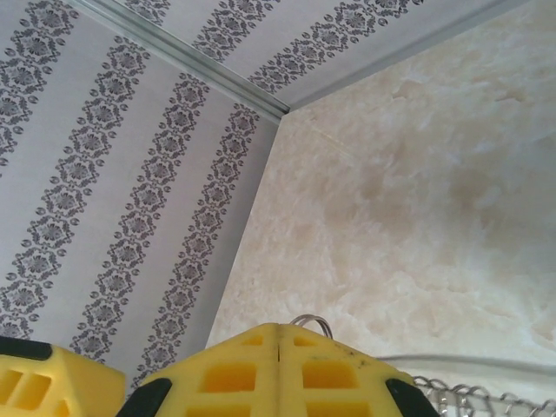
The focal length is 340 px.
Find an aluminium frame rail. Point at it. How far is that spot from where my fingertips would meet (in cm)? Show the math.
Where the fingertips would meet: at (280, 341), depth ~ 9.3 cm
Aluminium frame rail: at (196, 57), depth ~ 72.2 cm
Forward = object depth - fingertip depth = 72.2 - 9.3 = 62.9 cm
Right of the fingertips ~ -17.4 cm
Down from the fingertips ~ -36.3 cm
Distance = sqrt(forward**2 + right**2 + down**2) = sqrt(62.9**2 + (-17.4)**2 + (-36.3)**2) = 74.7 cm
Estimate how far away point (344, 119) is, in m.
0.568
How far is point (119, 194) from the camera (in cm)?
67.0
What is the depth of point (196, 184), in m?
0.748
